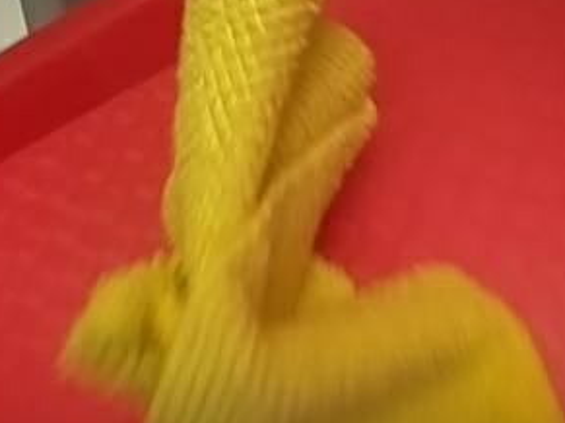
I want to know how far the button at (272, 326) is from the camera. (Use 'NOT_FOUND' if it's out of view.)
NOT_FOUND
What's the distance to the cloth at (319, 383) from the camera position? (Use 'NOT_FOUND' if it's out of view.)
About 0.112 metres
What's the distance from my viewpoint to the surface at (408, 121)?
About 0.143 metres
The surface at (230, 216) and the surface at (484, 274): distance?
About 0.052 metres
